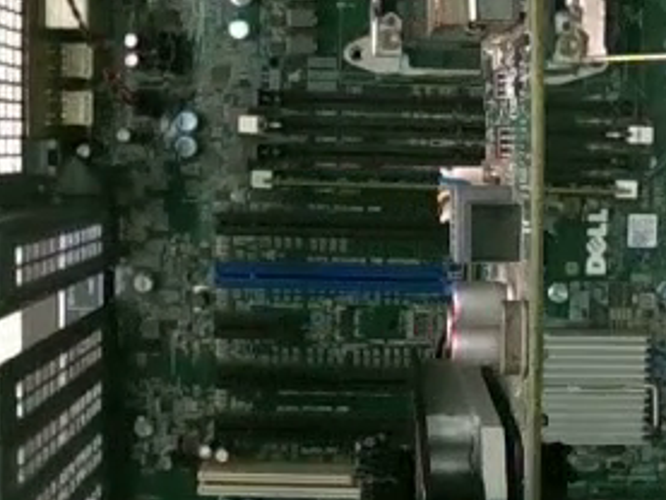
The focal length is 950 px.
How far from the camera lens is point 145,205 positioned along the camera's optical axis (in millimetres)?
381

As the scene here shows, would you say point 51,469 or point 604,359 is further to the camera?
point 604,359

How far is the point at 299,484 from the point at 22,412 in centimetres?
12.2

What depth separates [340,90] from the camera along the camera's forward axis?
369 mm

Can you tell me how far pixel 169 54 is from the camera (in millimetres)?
365

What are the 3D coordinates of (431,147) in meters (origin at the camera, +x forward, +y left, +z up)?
(0.368, -0.039, 0.040)

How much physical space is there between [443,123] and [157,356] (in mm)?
147

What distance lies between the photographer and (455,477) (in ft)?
0.41

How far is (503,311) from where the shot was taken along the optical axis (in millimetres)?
139

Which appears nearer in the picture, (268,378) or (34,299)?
(34,299)

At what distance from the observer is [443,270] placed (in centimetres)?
37.1

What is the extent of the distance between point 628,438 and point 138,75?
240mm

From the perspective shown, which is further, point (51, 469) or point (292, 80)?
point (292, 80)

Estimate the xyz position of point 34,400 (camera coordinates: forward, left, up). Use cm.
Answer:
(31.0, 9.4, -4.7)

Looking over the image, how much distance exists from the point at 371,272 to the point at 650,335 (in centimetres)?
11.3

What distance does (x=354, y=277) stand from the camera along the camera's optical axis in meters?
0.38

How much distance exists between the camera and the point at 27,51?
0.34 metres
